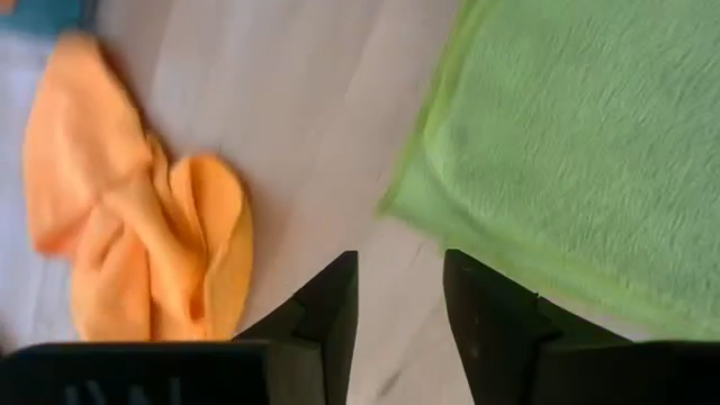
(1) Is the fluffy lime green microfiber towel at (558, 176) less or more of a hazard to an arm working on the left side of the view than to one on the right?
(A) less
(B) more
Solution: A
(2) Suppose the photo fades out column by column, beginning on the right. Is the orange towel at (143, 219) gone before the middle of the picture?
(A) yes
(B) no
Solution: B
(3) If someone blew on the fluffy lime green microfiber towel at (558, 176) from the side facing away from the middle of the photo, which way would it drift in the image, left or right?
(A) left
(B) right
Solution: A
